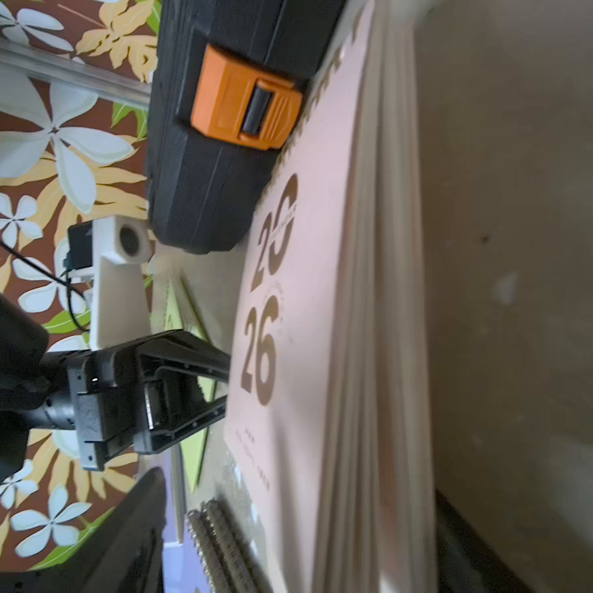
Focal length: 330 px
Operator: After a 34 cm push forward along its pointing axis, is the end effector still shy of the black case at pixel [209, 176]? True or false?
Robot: false
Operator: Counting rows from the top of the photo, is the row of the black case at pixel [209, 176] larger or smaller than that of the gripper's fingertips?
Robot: smaller
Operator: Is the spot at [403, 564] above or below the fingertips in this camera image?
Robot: below
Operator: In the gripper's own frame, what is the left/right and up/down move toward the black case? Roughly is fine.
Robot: 4 cm left, then 6 cm up
